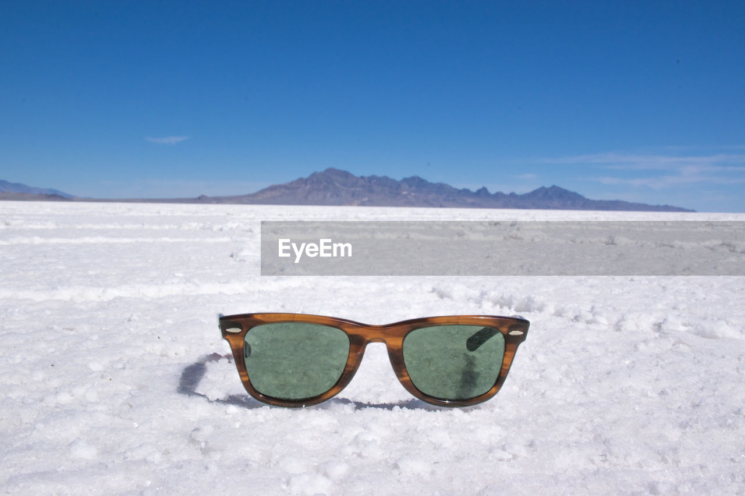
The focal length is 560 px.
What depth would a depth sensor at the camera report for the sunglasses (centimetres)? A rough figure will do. 26 cm
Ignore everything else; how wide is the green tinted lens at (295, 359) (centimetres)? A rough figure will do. 5 cm
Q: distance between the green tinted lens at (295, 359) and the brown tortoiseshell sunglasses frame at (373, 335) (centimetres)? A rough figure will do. 4 cm
